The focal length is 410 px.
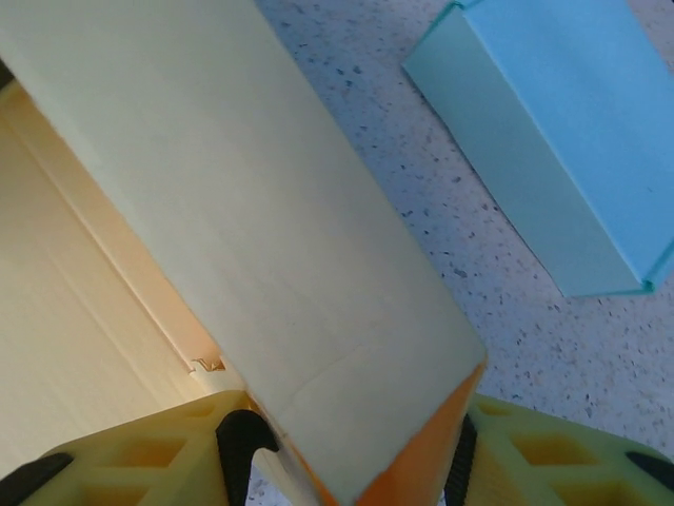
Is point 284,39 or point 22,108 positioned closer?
point 22,108

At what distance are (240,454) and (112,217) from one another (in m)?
0.105

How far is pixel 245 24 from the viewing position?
74mm

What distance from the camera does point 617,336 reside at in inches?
8.89

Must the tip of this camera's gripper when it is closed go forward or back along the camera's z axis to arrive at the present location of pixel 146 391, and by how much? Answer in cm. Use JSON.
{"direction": "forward", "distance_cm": 5.1}

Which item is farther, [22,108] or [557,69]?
[557,69]

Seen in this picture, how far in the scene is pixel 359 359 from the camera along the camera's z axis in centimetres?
7.0

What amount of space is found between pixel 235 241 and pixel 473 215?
0.163 metres

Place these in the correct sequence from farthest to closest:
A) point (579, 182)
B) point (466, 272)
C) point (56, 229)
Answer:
point (466, 272) > point (579, 182) > point (56, 229)

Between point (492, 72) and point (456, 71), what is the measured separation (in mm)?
17

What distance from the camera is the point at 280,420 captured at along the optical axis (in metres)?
0.065

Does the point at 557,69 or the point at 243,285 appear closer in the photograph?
the point at 243,285

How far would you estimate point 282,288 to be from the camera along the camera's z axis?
0.068 meters

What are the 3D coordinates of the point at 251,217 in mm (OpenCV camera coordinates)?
(-15, -7, 69)

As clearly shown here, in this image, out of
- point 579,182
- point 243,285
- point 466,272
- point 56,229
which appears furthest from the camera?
point 466,272

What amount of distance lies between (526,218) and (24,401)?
8.57 inches

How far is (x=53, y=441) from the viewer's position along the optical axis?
0.438 feet

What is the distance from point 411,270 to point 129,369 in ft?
0.381

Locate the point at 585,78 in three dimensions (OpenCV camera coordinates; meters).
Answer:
(0.112, -0.081, 0.186)

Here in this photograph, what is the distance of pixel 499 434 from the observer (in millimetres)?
68

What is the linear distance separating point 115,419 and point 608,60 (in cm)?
25.9

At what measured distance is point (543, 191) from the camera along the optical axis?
187mm

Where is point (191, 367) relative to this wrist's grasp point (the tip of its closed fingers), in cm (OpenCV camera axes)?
(-5.5, 0.5, 5.6)

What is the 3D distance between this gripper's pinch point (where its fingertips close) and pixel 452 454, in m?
0.025

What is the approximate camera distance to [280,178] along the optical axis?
0.071m

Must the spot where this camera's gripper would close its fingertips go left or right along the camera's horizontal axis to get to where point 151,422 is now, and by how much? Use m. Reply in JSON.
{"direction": "left", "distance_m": 0.035}

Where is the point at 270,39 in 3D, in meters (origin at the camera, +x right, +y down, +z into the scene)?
(-0.013, -0.040, 0.075)
